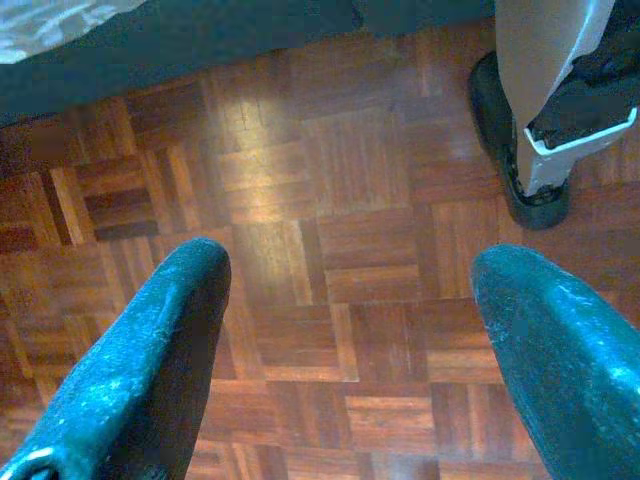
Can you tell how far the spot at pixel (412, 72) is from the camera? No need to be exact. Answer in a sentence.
Its depth is about 53 cm.
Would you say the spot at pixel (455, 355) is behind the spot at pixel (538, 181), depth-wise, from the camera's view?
yes
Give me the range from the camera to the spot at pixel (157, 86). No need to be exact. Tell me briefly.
Close to 61 cm.
